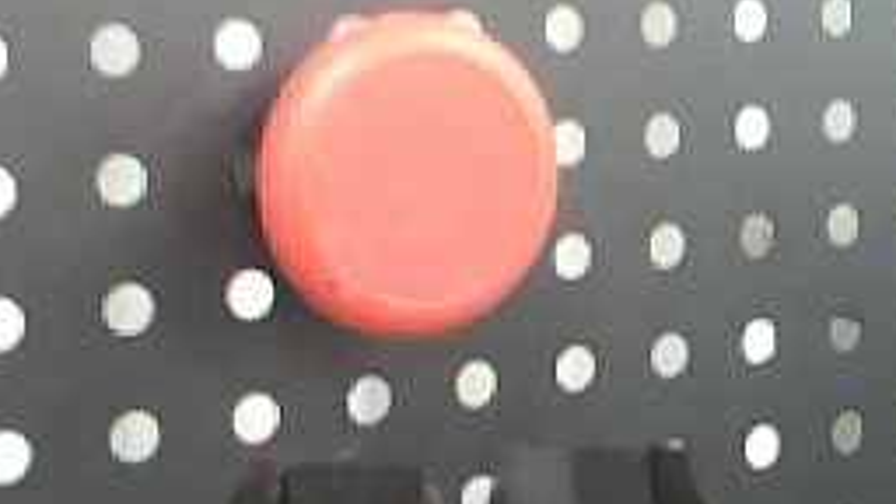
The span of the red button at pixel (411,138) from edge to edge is 37 mm.
